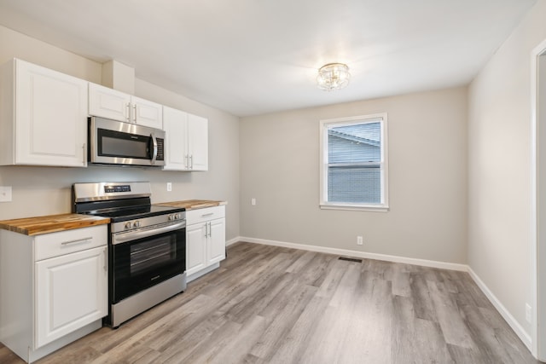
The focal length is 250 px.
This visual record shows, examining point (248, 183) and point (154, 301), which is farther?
point (248, 183)

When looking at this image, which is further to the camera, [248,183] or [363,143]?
[248,183]

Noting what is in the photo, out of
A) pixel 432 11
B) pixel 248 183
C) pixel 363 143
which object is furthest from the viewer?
pixel 248 183

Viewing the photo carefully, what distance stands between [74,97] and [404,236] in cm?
431

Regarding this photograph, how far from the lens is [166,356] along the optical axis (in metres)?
1.82

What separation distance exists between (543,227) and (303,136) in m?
3.27

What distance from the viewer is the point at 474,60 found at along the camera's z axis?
106 inches

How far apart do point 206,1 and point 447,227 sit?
3.91m

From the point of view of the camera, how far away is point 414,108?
370 cm

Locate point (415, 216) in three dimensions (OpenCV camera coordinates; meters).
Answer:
(2.11, 0.52, 3.71)

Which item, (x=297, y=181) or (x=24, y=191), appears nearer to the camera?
(x=24, y=191)

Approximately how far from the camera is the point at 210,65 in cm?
278

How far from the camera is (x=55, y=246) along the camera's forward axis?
5.94 feet

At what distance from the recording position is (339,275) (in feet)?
10.9

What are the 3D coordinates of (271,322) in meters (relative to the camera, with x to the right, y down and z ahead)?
(-0.01, 1.26, 2.26)

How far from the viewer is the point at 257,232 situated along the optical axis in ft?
16.2

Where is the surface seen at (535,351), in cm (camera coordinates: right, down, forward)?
(187, 121, 179)

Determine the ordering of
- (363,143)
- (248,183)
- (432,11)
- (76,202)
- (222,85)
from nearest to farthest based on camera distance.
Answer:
(432,11) < (76,202) < (222,85) < (363,143) < (248,183)

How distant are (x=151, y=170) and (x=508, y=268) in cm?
392

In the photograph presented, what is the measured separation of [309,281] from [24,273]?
8.75 ft

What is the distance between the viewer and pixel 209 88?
11.3 feet

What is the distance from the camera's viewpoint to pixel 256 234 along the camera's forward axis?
16.2ft

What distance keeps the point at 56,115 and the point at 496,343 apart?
396 cm
